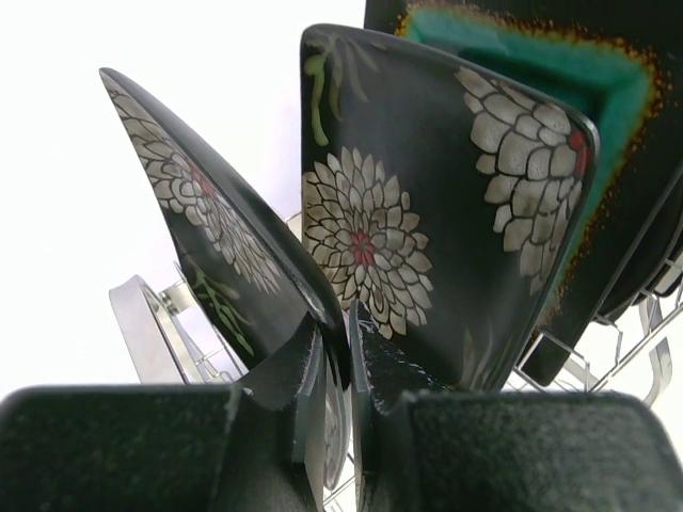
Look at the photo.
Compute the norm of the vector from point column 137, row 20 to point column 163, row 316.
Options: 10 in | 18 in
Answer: 10 in
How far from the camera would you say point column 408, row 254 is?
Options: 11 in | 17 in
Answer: 11 in
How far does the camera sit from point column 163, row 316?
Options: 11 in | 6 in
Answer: 11 in
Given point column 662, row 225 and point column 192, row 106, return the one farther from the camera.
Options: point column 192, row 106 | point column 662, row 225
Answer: point column 192, row 106
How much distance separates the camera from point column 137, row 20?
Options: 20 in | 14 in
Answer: 14 in
